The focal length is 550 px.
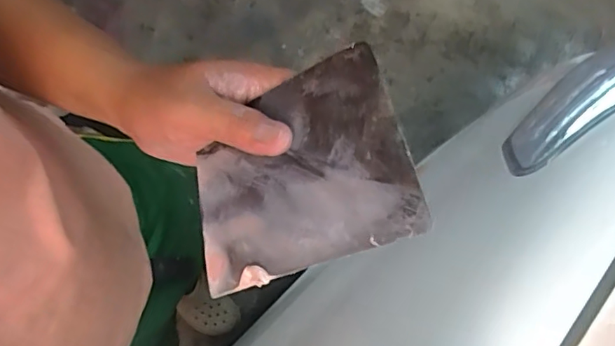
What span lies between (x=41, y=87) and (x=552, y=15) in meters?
1.461

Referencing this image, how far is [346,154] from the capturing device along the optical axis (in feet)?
0.854

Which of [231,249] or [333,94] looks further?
[231,249]

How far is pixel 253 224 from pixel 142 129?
80 mm

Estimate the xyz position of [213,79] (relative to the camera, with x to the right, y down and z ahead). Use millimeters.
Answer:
(-50, -50, 294)

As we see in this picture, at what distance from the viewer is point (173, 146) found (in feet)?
0.981

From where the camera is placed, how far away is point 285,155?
0.284 metres

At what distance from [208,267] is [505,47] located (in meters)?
1.433

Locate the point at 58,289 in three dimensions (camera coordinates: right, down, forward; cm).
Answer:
(-16.2, 7.6, 35.6)

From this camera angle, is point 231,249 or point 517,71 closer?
point 231,249

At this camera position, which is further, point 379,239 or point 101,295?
point 101,295

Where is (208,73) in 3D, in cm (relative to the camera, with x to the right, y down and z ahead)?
(-5.3, -5.4, 29.5)

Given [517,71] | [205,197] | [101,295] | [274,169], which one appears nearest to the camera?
[274,169]

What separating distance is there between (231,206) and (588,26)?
162.0 centimetres

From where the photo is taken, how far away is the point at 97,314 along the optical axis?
0.394 m

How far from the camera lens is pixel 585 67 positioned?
2.288ft

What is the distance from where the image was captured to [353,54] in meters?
0.263

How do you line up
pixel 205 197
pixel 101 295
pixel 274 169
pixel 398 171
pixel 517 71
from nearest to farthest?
pixel 398 171, pixel 274 169, pixel 205 197, pixel 101 295, pixel 517 71

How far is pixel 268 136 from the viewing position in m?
0.270

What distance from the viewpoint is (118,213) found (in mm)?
469

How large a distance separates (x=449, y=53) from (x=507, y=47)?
0.524 ft

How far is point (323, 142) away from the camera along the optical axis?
270mm

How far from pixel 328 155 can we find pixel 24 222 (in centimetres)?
19.7
